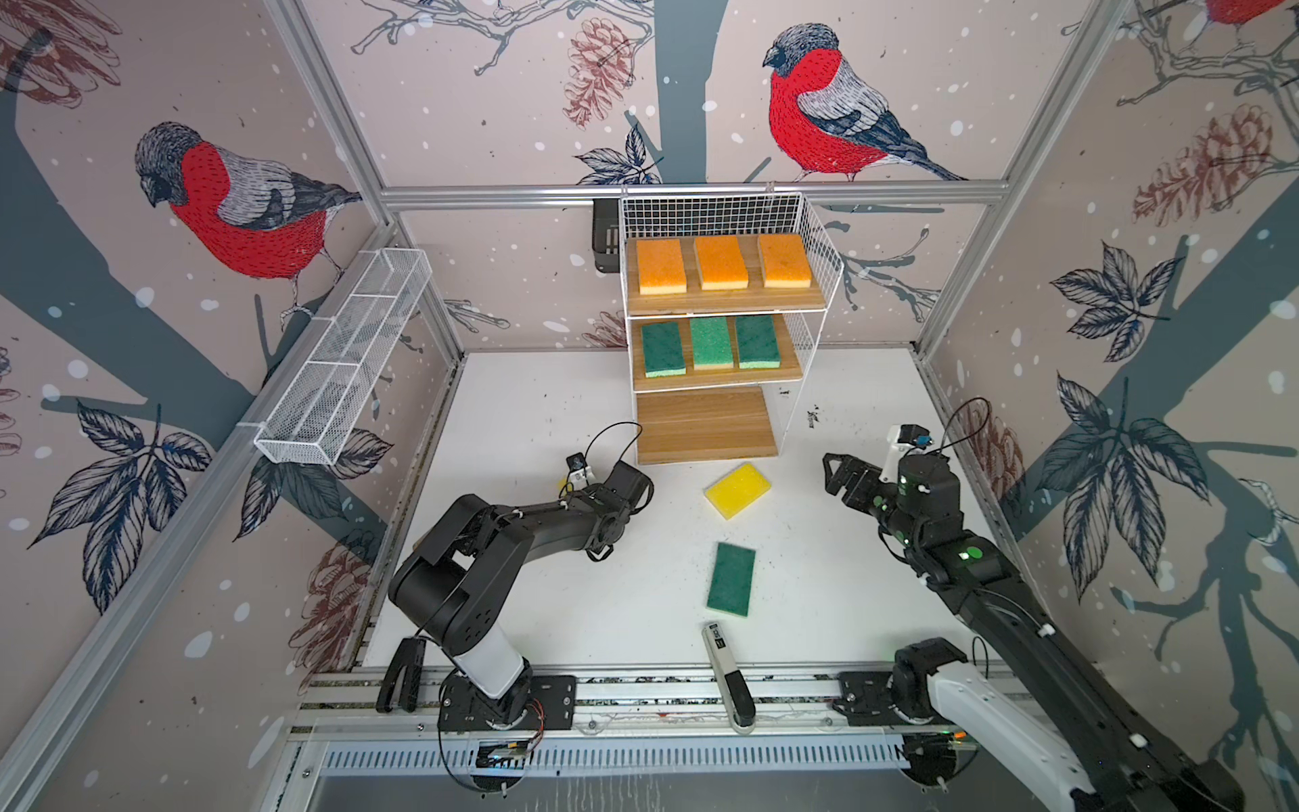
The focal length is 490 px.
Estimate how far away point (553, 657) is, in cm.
80.1
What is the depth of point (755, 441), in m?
1.065
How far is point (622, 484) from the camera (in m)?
0.759
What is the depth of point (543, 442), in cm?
107.1
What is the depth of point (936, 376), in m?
1.235
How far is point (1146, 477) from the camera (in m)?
0.678
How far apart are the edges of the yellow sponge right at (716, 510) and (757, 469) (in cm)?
12.1
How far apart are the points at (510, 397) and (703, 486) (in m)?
0.493
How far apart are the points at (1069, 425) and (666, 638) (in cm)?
75.0
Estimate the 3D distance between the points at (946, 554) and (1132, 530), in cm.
37.2
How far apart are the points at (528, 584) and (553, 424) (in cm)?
35.0
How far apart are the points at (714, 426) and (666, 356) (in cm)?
27.6
